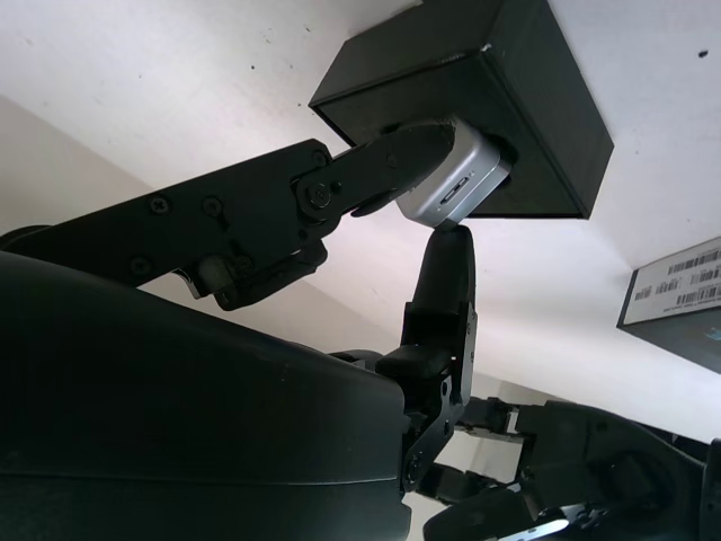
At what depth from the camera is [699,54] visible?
134 millimetres

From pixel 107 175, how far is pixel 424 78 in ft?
2.22

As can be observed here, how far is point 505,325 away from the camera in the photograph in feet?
1.63

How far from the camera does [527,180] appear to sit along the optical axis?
164mm

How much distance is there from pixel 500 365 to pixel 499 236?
484mm

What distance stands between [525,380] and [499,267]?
47.3 centimetres

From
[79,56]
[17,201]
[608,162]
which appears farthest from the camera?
[17,201]

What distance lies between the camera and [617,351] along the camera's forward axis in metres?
0.41

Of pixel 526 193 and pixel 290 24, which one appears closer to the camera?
pixel 526 193

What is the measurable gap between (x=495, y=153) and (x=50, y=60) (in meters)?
0.41

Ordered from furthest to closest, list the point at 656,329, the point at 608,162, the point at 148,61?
the point at 148,61 > the point at 656,329 > the point at 608,162

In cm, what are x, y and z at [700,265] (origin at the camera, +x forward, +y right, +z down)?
(20.9, 15.8, -0.3)

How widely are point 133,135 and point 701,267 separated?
1.615ft

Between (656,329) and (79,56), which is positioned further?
(79,56)

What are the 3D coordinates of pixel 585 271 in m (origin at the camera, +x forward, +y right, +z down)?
(0.295, 0.145, -0.001)

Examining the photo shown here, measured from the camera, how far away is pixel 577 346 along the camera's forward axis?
45.5 centimetres

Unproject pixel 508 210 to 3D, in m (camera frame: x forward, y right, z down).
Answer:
(0.189, 0.059, -0.026)

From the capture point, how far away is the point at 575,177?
157mm

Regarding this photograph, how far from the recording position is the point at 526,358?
605 millimetres

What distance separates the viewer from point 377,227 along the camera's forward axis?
39.2 cm

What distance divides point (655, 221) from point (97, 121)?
0.51 metres

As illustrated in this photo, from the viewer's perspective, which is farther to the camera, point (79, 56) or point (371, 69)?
point (79, 56)

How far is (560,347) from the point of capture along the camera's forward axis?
1.577ft
